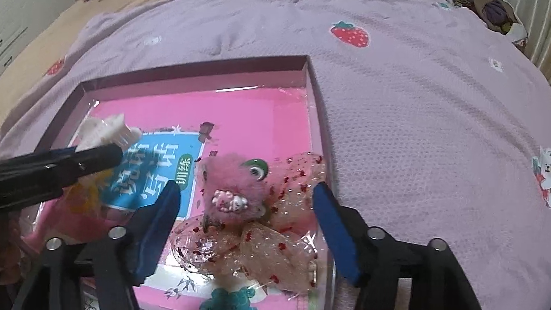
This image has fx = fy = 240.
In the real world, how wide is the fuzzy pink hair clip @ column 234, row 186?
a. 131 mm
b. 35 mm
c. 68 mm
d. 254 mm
b. 35 mm

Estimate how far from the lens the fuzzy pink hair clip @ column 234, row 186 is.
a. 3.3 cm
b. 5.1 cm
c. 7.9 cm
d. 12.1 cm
d. 12.1 cm

